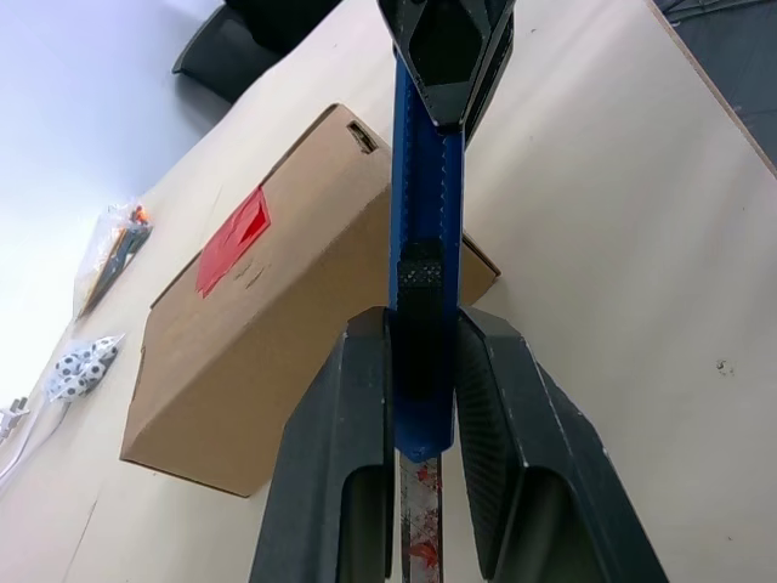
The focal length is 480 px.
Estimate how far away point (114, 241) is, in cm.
68.9
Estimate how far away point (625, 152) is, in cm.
18.3
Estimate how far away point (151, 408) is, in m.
0.180
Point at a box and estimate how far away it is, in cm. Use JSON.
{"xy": [244, 328], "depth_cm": 15.9}
